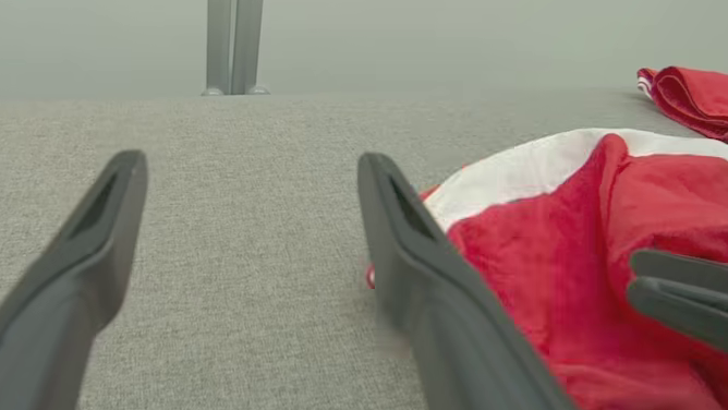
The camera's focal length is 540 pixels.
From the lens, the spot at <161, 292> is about 25 cm away.
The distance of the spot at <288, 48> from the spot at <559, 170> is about 53 cm.
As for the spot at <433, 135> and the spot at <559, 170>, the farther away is the spot at <433, 135>.
